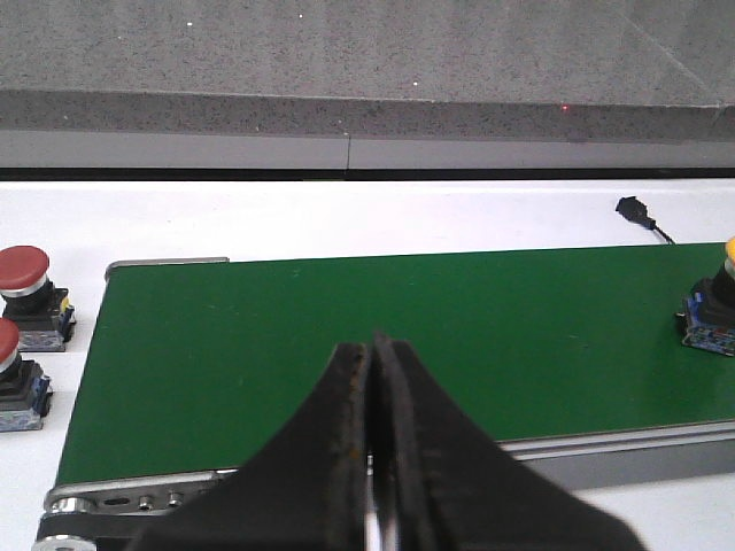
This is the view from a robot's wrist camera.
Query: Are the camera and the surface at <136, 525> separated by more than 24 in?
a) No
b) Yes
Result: a
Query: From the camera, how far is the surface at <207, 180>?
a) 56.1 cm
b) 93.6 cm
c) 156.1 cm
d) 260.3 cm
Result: a
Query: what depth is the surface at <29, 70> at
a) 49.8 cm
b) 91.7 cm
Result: a
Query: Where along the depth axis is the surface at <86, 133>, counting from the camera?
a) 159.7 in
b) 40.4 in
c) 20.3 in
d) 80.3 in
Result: c
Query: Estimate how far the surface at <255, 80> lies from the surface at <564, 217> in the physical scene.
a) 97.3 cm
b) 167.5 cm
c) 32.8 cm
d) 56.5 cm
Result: c
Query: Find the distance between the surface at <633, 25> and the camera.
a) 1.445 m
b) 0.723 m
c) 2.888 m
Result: b
